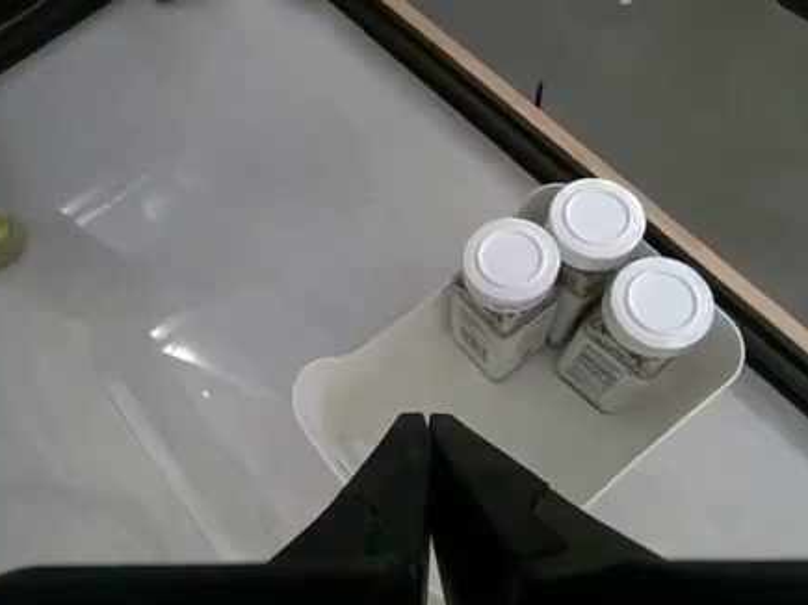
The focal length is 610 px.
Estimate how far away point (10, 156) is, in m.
0.494
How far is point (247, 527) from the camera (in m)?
0.368
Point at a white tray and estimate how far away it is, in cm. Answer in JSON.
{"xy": [407, 373], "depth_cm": 38.6}
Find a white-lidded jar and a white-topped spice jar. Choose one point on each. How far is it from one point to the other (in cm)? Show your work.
White-lidded jar: pixel (651, 321), depth ≈ 26.8 cm
White-topped spice jar: pixel (597, 212), depth ≈ 29.0 cm
Offset in the image plane ≈ 5.6 cm
Depth offset = 29.0 - 26.8 = 2.2 cm
Total distance = √(offset in the image plane² + depth offset²) = √(5.6² + 2.2²) = 6.0 cm
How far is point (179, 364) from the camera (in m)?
0.411
